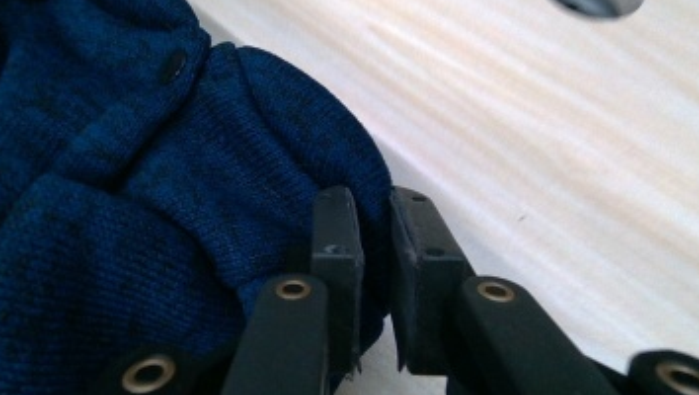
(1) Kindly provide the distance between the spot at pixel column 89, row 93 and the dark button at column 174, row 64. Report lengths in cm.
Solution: They're about 2.6 centimetres apart.
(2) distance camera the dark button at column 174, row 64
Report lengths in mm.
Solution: That's 120 millimetres.
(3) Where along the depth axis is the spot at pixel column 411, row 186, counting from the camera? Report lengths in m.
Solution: Roughly 0.165 metres from the viewpoint.
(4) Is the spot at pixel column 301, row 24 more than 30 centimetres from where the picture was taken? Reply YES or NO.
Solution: NO.
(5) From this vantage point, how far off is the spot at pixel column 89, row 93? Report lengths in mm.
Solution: 118 millimetres from the camera.
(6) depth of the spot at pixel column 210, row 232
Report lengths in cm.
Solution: About 9.3 centimetres.
